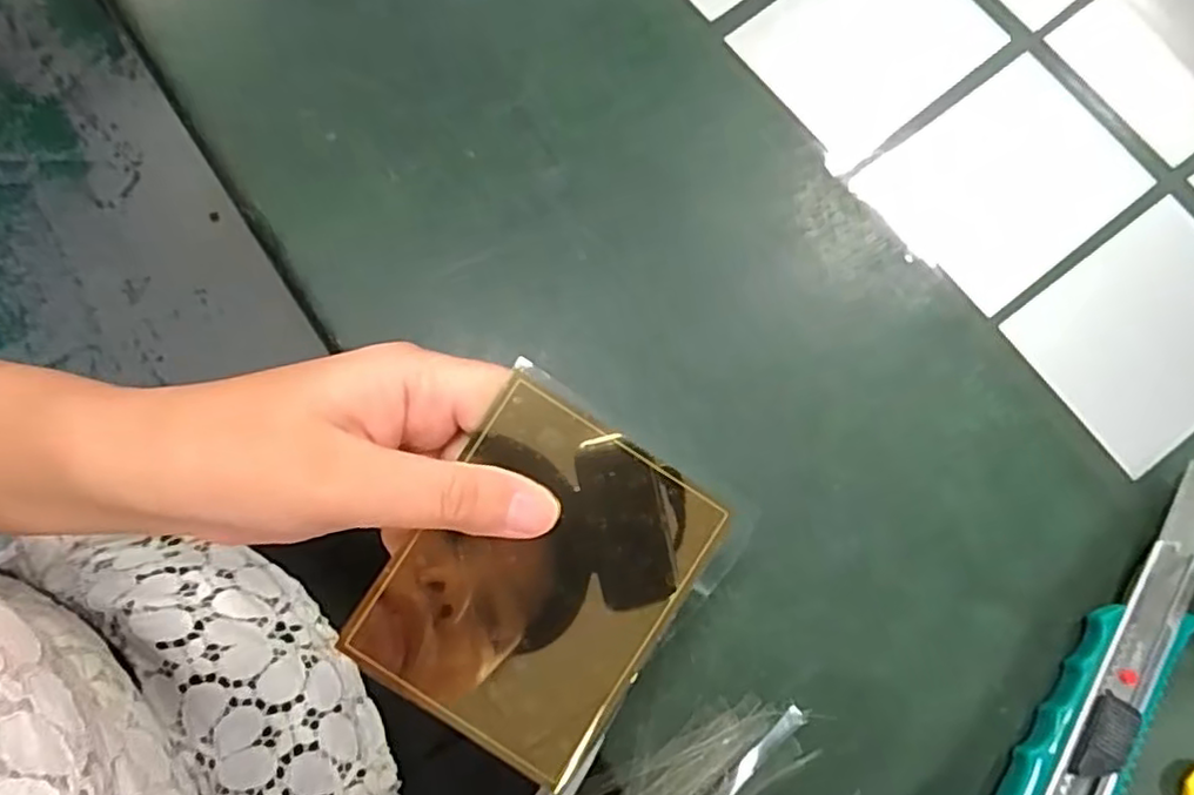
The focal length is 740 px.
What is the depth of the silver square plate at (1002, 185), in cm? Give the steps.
Edges: (915, 256), (1091, 113)
Physical span ≈ 9.5 cm
Span in the image = √((1091 - 915)² + (256 - 113)²) = 227 px
Depth = focal length · physical span / span in the image = 740 · 9.5 / 227 = 31.0 cm
